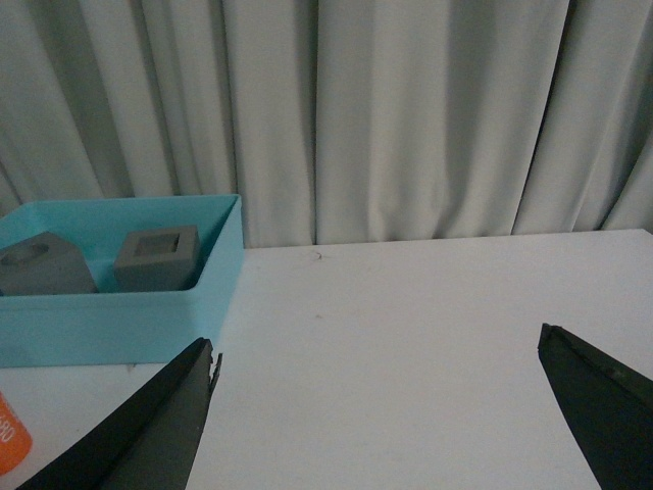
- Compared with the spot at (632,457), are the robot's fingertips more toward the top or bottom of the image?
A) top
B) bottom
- A)
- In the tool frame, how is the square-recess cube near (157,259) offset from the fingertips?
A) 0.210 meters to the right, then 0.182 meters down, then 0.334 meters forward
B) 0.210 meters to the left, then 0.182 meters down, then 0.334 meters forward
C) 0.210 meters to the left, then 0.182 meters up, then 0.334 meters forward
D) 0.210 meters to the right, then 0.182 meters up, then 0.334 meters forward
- B)
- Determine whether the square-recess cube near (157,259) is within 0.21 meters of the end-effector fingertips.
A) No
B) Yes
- A)
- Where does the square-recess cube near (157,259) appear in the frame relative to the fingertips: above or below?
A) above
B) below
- A)
